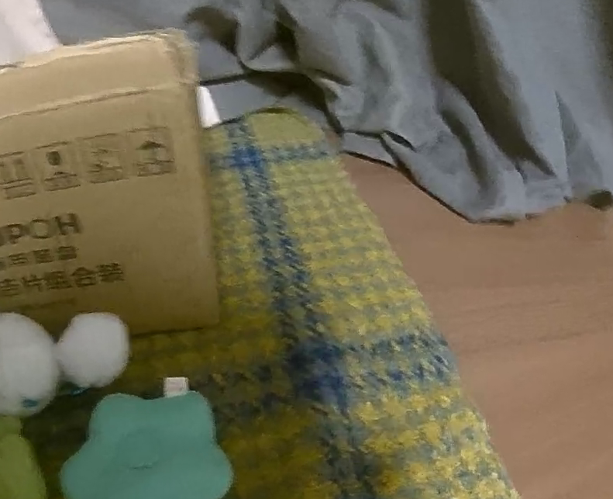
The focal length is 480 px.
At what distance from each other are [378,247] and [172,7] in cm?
29.3

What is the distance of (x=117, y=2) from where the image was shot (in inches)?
16.20

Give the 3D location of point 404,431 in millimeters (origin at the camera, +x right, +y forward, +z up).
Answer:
(55, 236, -91)

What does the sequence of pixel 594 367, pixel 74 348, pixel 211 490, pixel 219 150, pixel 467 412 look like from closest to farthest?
pixel 211 490, pixel 74 348, pixel 467 412, pixel 594 367, pixel 219 150

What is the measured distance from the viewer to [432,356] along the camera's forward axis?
280 mm

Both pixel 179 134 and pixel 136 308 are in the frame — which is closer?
pixel 179 134

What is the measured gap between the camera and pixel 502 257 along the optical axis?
385 mm

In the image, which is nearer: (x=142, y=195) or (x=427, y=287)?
(x=142, y=195)

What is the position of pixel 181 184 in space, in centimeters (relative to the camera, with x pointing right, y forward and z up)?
(-5.6, 21.7, 3.1)

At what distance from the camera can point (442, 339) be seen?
29.1cm

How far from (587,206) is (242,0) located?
42.3cm

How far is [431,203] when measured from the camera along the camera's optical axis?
0.44 meters

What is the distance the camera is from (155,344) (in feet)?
0.89

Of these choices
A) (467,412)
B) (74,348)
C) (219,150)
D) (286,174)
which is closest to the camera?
(74,348)

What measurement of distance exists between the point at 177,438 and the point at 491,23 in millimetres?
399

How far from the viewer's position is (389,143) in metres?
0.47

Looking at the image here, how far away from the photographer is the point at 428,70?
0.50 meters

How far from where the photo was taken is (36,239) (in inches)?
8.37

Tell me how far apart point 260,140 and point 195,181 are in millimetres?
300

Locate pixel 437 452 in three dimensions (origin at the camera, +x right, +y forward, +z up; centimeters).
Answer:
(7.2, 22.7, -9.9)

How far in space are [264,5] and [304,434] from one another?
1.383 feet

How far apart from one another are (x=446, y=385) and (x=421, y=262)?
0.403 ft

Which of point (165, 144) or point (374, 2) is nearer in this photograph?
point (165, 144)
